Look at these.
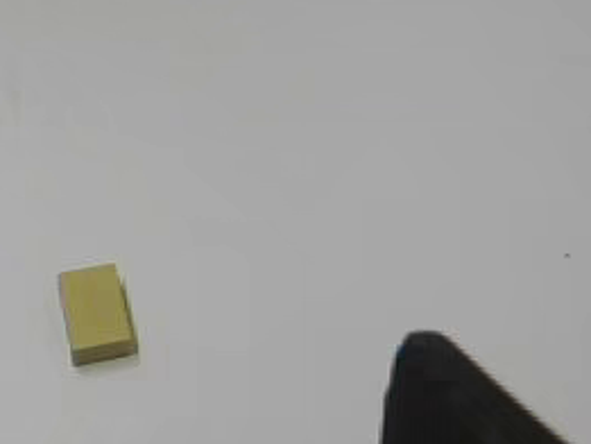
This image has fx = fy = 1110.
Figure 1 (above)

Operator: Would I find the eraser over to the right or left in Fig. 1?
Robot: Left
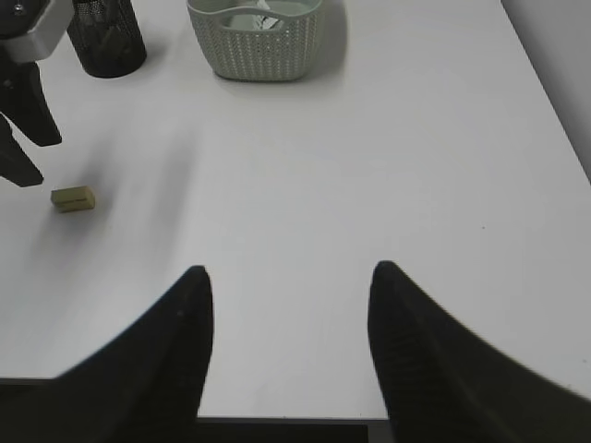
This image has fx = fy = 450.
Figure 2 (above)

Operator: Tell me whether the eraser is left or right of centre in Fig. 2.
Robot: Left
